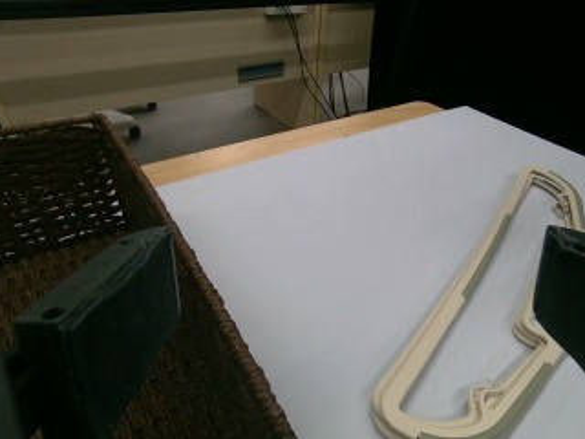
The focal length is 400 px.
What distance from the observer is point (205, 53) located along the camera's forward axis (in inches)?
58.91

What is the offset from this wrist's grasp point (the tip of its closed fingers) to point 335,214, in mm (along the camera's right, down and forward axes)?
(32, -13, 325)

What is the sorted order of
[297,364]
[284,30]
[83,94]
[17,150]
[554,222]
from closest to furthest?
1. [297,364]
2. [17,150]
3. [554,222]
4. [83,94]
5. [284,30]

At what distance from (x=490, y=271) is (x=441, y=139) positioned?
0.293 m

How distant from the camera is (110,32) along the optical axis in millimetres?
1297

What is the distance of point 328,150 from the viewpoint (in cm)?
56.1

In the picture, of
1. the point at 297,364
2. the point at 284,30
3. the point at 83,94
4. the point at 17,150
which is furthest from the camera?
the point at 284,30

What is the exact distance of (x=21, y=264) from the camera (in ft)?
1.170

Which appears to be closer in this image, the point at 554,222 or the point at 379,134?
the point at 554,222

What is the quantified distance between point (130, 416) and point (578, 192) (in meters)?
0.548

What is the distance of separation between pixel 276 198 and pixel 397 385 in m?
0.253

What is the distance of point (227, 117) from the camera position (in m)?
2.155

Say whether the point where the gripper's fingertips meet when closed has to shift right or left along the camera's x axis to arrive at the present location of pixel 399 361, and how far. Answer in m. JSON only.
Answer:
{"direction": "right", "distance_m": 0.063}

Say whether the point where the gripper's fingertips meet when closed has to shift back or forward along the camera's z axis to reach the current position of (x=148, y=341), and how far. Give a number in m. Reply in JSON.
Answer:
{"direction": "back", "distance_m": 0.031}

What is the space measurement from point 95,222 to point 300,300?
8.28 inches

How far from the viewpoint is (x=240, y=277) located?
0.357 meters

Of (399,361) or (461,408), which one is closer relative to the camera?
(461,408)

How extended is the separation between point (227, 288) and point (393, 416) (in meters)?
0.168

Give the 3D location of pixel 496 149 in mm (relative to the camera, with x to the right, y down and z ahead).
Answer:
(308, -107, 581)

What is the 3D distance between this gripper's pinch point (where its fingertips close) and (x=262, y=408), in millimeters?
70

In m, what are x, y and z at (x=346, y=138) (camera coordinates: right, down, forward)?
(0.082, -0.123, 0.597)

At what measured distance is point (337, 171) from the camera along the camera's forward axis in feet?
1.688

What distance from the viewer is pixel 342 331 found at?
0.311m

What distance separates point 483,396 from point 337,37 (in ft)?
5.692

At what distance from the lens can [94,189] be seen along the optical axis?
14.68 inches

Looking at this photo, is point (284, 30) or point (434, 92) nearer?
point (434, 92)

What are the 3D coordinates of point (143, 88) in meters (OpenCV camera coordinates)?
(-0.530, -0.468, 1.446)
